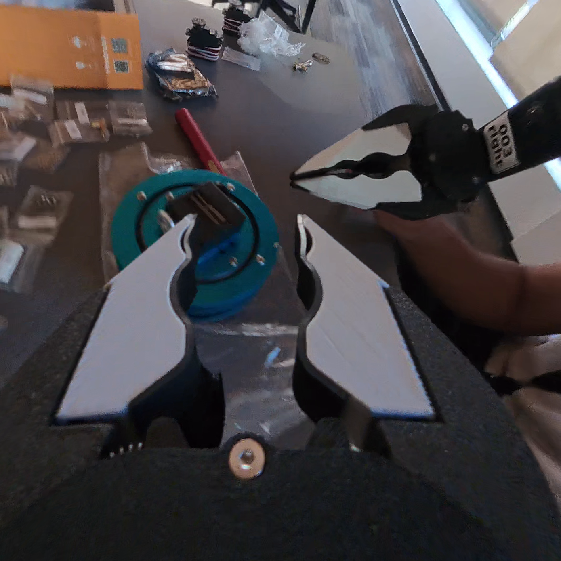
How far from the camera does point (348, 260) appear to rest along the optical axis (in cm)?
10.7

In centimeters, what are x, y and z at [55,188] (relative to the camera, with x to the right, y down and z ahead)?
(-21.8, -9.1, 28.7)

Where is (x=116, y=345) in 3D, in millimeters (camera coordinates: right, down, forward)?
(-38, 14, 74)

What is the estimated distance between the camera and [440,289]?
43.1 centimetres

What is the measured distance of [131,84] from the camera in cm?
36.9

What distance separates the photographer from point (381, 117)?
24.3 cm

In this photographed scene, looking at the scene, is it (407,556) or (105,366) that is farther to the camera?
(105,366)

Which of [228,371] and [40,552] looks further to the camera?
[228,371]

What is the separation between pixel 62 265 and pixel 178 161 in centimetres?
16.5

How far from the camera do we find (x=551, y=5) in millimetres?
1711

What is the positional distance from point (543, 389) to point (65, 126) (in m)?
0.56

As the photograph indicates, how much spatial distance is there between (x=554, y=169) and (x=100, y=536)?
2078 mm

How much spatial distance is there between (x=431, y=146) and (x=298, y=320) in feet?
0.59

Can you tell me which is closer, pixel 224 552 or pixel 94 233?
pixel 224 552

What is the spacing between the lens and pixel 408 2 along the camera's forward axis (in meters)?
2.85

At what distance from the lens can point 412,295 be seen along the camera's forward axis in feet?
1.54

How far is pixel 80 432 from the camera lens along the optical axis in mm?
59

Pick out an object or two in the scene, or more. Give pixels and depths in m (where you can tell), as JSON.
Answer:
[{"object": "black servo", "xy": [208, 202], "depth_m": 0.214}, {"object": "clear plastic bag", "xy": [254, 364]}]
